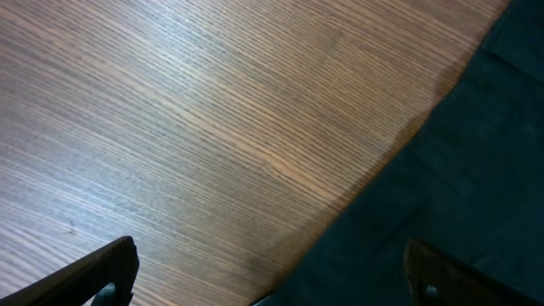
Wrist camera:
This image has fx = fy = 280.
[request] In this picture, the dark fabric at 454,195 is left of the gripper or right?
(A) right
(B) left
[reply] A
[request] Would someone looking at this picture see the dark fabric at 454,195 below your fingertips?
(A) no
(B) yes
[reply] A
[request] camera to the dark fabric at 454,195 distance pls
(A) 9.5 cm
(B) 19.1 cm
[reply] B
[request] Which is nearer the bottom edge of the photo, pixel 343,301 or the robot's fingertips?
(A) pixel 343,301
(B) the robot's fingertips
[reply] A
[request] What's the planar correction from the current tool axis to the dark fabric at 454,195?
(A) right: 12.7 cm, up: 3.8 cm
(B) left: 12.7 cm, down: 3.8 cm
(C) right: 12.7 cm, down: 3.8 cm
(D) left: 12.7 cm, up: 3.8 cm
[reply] C
